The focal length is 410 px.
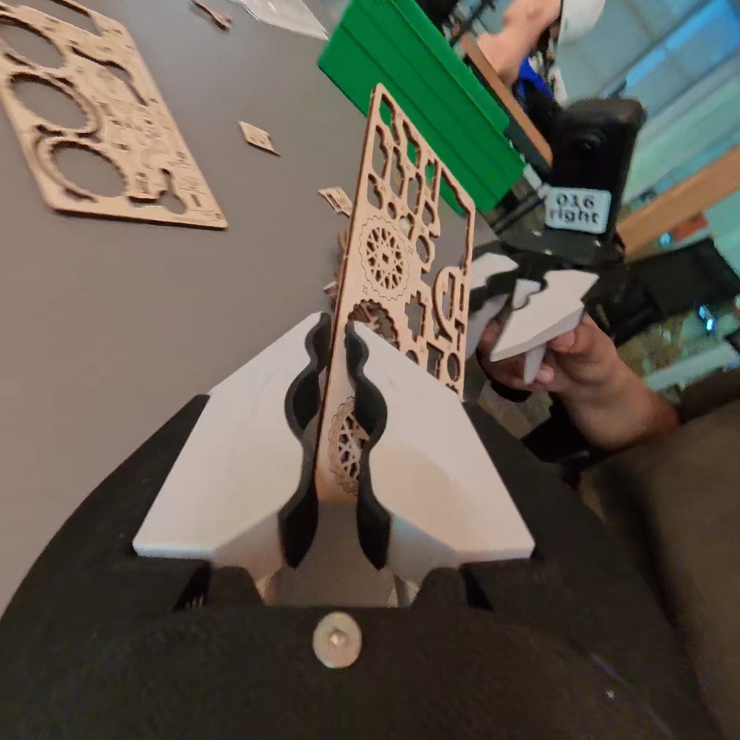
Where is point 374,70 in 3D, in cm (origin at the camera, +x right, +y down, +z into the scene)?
(0.5, -35.4, 47.6)

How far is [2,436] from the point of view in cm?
12.2

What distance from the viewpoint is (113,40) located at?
0.241m

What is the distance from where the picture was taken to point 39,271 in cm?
15.2

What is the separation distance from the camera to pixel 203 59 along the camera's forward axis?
1.018 feet

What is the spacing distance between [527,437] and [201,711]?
513mm

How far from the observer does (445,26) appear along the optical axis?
11.743ft

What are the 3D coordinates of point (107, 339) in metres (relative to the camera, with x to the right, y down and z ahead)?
(-0.105, -0.013, 0.158)

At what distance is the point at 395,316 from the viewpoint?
0.529 ft

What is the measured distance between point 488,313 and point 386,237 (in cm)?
13.1

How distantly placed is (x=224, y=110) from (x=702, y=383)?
0.497 meters

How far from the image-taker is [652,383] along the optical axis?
11.561 feet

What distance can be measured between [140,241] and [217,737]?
0.202 metres

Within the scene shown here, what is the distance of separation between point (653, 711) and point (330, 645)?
0.038 metres

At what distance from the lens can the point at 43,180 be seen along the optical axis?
0.165 meters

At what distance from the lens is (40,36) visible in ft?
0.671

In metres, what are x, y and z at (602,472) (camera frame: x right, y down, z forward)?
(0.196, 0.086, 0.365)
